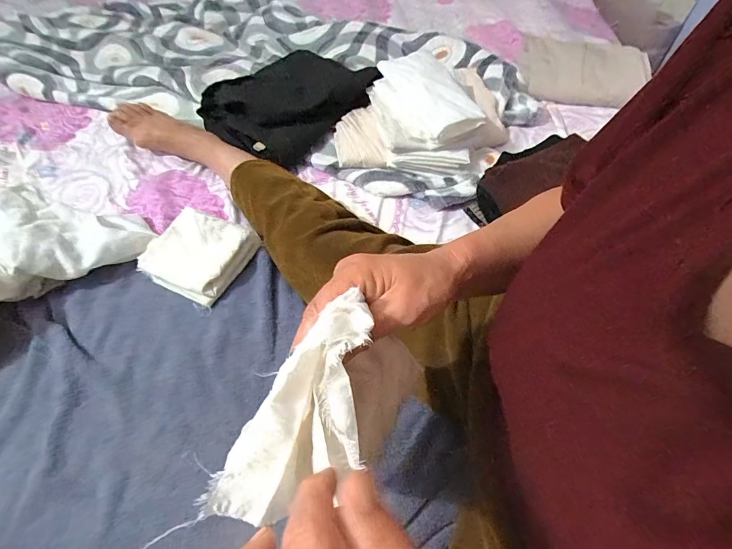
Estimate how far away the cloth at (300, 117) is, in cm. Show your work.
Edges: (200, 103), (369, 103)
Actual span: about 34.6 cm
Span in pixels = 369 - 200 = 169 px
Focal length: about 390 px
Distance = focal length * actual span / span in pixels = 390 * 34.6 / 169 = 79.8 cm
